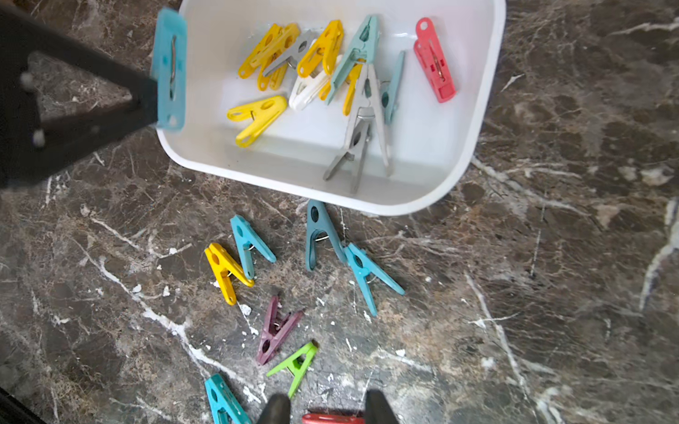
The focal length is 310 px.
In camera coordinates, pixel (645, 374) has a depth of 20.0 centimetres.
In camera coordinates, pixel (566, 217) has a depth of 22.4 centimetres.
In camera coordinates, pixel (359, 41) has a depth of 25.2 centimetres.
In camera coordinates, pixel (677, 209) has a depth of 20.9 centimetres.
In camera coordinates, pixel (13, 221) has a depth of 37.7 centimetres.
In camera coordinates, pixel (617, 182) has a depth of 22.0 centimetres.
